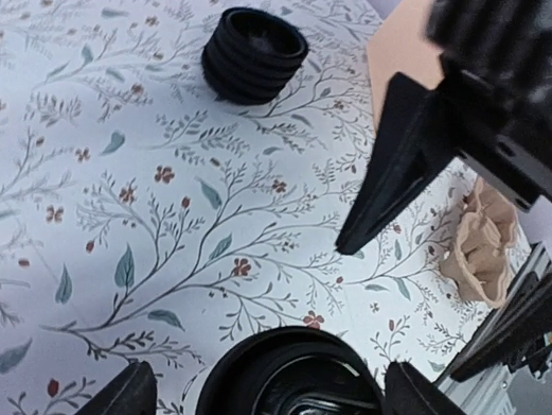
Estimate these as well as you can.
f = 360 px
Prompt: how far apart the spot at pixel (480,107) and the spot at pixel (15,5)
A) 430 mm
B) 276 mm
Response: A)

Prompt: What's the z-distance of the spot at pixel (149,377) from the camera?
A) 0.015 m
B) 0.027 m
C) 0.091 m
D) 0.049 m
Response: C)

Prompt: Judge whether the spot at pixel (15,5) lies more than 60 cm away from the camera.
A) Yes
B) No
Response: B)

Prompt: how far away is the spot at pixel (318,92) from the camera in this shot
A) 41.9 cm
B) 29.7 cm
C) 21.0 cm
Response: A)

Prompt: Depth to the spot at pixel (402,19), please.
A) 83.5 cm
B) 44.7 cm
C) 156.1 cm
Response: B)

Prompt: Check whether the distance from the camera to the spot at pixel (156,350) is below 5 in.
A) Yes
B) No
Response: B)

